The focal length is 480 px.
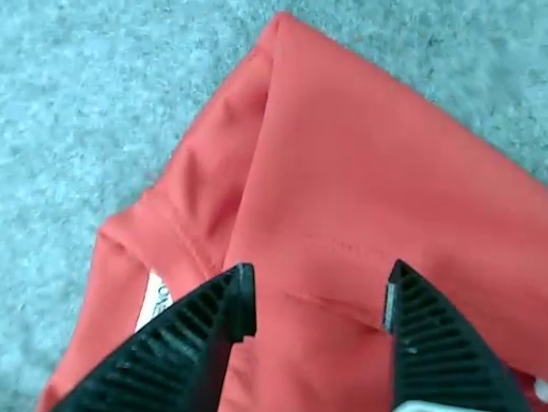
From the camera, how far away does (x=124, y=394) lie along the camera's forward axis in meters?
0.09

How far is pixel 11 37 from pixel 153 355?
0.442 feet

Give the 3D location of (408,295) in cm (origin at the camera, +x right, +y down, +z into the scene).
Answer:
(3.1, 2.1, 11.3)

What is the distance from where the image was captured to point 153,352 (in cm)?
9.6

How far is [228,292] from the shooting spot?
0.12 m

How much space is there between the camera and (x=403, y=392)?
0.282 feet

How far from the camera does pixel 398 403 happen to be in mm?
83

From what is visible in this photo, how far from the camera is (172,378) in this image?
0.09 metres

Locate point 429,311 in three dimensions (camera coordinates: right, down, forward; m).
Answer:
(0.034, 0.023, 0.106)

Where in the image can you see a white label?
[155, 299]

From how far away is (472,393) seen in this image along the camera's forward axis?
0.276 feet

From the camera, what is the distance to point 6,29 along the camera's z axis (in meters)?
0.17

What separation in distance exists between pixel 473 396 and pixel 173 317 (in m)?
0.06

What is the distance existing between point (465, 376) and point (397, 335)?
0.02m
